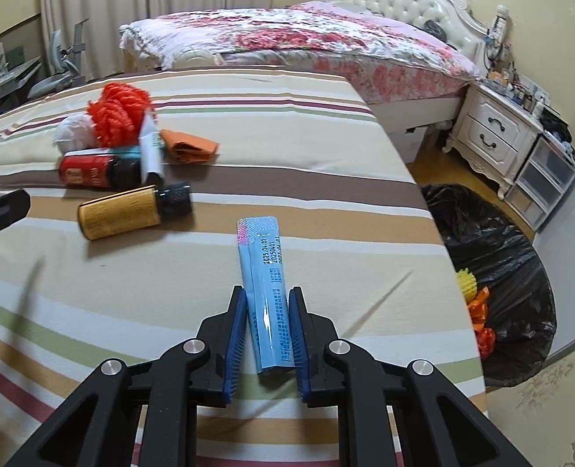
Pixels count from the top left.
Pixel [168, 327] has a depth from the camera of 114 millimeters.
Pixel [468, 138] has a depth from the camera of 1378 millimeters.
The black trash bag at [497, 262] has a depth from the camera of 311 millimeters.
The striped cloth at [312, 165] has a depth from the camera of 201 millimeters.
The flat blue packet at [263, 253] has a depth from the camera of 138 millimeters.
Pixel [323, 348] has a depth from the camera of 83 millimeters.
